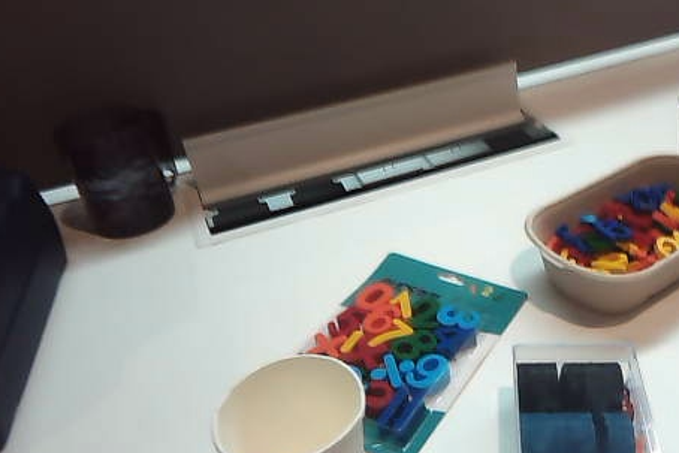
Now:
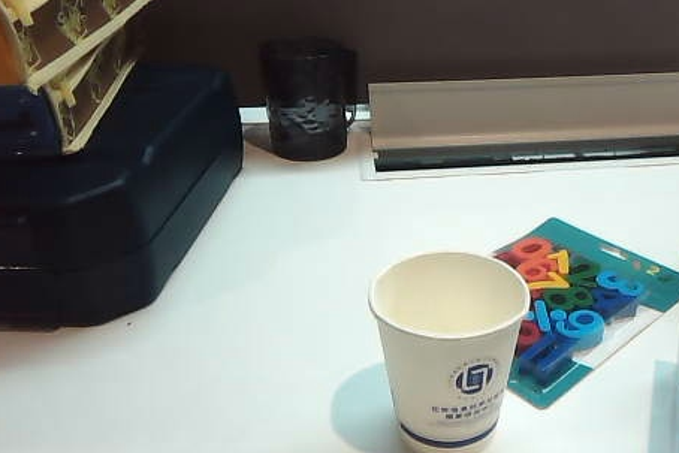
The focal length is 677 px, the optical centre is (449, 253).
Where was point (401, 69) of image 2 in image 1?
[214, 117]
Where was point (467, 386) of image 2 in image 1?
out of view
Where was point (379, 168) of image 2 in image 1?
[212, 229]
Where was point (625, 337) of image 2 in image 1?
[471, 369]
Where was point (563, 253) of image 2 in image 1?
[404, 295]
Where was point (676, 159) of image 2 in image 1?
[496, 158]
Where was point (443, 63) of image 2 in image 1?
[256, 103]
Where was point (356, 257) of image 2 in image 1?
[206, 343]
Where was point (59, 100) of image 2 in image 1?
out of view
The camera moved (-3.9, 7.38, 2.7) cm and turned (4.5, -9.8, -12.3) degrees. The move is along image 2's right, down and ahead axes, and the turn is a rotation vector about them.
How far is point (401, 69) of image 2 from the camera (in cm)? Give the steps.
In image 1: (214, 117)
Lens distortion: small
With the camera's turn undone = (214, 117) rotated by (-4.5, 9.8, 12.3) degrees = (366, 143)
Disparity in y = 143 - 69 = 74 px
Pixels from centre = 143 - 253 = -110 px
Depth = (focal length * move down - pixels from centre * move ahead) / disparity = (677 * 7.38 - (-110) * 2.7) / 74 = (4996.26 - (-297)) / 74 = 5293.26 / 74 = 71.5 cm
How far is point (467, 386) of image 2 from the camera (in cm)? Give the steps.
In image 1: out of view, so can't triangulate
Depth by eye ~ 30.7 cm
